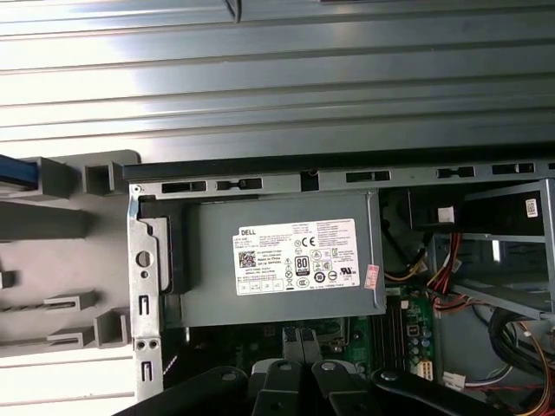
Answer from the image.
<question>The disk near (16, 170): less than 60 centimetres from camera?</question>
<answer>yes</answer>
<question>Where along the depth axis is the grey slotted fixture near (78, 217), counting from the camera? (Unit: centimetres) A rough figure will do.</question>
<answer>35 centimetres</answer>
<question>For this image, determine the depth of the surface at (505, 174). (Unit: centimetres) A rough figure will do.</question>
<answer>21 centimetres</answer>
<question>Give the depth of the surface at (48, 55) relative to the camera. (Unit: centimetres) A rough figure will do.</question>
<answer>38 centimetres</answer>
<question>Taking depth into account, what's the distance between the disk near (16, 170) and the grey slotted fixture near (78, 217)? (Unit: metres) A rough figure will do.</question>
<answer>0.07 metres</answer>
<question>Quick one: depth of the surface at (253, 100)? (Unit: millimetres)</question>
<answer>380 millimetres</answer>
